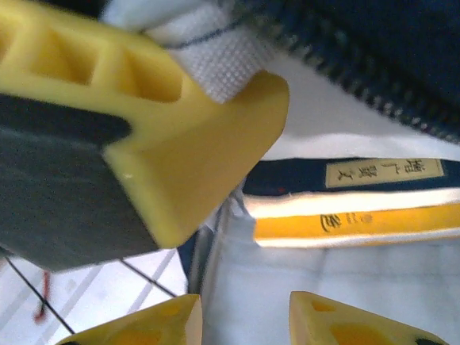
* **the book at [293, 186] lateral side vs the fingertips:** Right
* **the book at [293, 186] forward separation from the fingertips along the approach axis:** 0.19 m
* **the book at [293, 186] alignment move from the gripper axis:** Right 0.05 m; down 0.05 m
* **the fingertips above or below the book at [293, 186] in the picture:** Below
